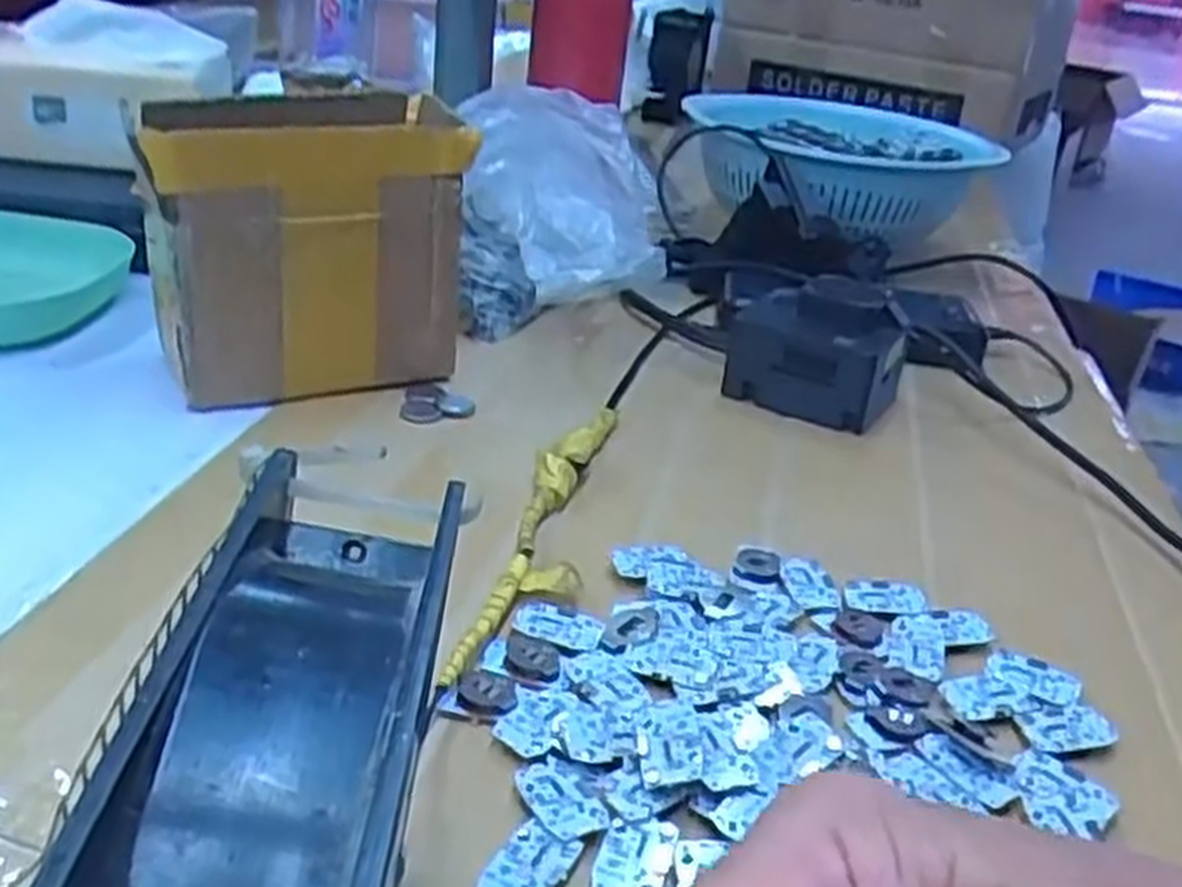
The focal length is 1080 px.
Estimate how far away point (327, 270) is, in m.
0.456
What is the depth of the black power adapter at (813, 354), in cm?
55.2
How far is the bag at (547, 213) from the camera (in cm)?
58.9
